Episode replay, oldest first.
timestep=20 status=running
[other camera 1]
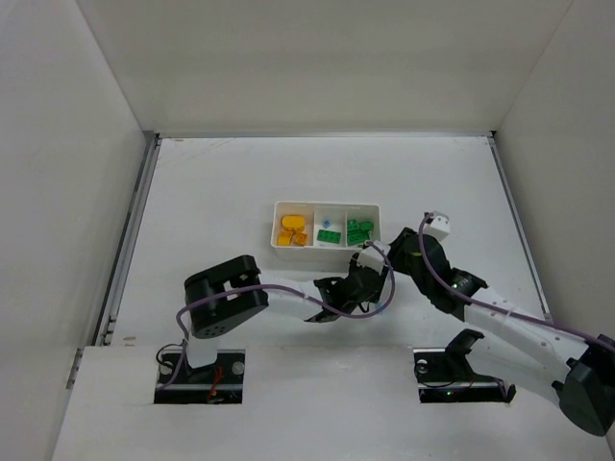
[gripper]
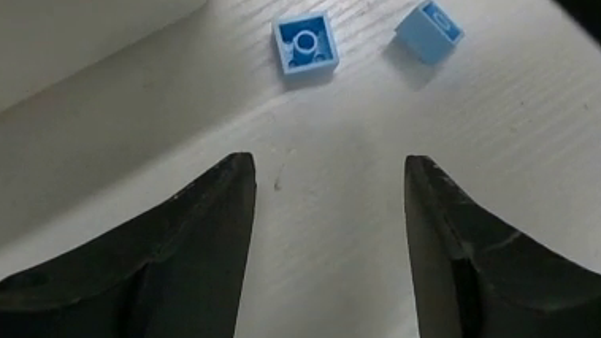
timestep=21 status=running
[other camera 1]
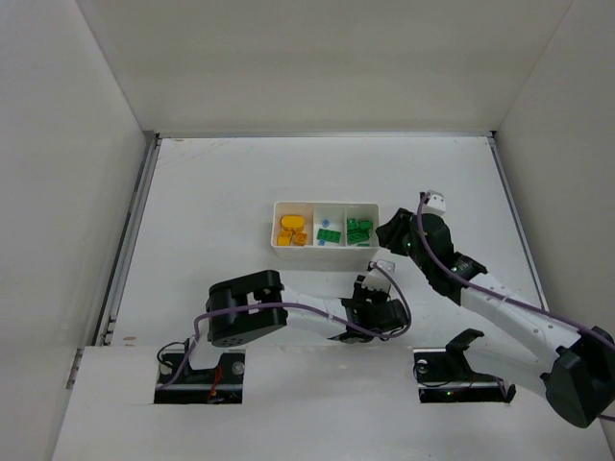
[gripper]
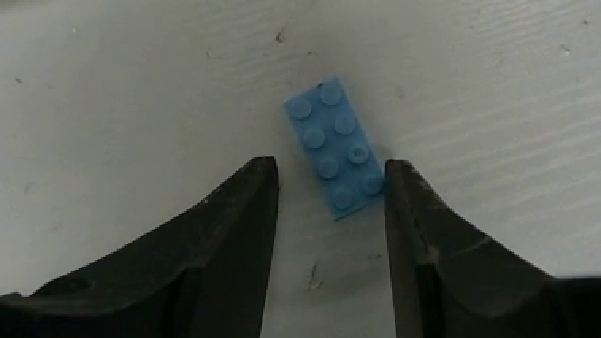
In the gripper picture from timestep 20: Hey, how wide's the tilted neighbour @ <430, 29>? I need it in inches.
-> 0.6 in
